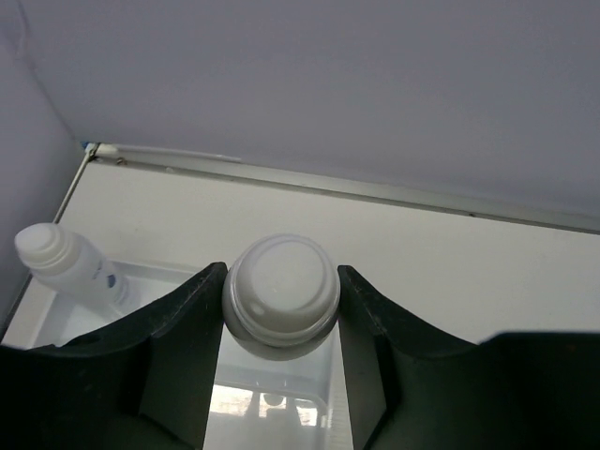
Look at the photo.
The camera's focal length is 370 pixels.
Relative to the camera, the spot at (503,173) sits at a depth of 43.5 centimeters.
Of the spot at (347,280) and the spot at (547,187), the shallower in depth is the spot at (347,280).
Along the camera's viewing axis, the spot at (283,82) is 35.7 centimeters out.
From the viewpoint of this photo, the spot at (226,408) is 33.3 centimeters away.
Looking through the camera, the spot at (322,20) is about 29.4 centimeters away.
The distance from the camera to the spot at (349,102) is 37.0 centimeters.
